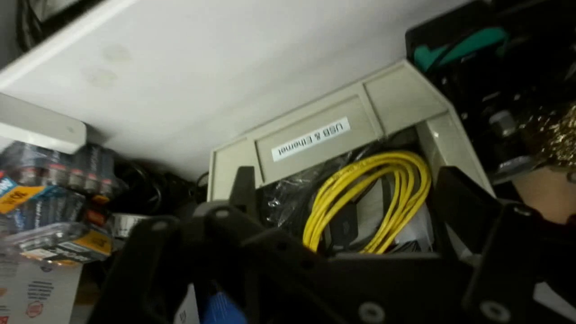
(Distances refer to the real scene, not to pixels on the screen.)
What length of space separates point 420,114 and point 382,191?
0.366ft

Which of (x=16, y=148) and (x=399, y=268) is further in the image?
(x=16, y=148)

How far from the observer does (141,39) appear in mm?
239

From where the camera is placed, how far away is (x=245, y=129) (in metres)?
0.360

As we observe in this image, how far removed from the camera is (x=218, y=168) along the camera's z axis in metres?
0.321

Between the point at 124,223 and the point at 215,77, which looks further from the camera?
the point at 124,223

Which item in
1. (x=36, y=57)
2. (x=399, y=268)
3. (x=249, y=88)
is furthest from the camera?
(x=249, y=88)

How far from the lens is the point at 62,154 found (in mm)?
290

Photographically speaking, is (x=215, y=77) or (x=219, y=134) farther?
(x=219, y=134)

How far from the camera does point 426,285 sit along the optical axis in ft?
0.277

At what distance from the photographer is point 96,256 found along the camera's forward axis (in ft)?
1.064

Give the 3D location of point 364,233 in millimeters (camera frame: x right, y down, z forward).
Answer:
(78, 72, 339)

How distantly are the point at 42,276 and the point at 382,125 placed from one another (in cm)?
36.3

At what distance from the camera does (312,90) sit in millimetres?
327

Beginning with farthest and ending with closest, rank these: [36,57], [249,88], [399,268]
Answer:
[249,88] → [36,57] → [399,268]

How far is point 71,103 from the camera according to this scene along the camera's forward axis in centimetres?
27.7

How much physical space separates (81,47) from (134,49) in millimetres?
34

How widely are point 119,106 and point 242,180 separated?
0.206 m

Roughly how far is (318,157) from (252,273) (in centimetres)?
18.4

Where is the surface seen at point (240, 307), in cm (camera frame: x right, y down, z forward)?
(-1.5, 4.6, 10.6)

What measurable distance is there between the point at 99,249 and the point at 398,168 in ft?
0.964

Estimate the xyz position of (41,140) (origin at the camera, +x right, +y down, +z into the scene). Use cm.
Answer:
(-20.1, -1.8, 26.9)

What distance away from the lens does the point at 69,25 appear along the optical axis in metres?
0.226
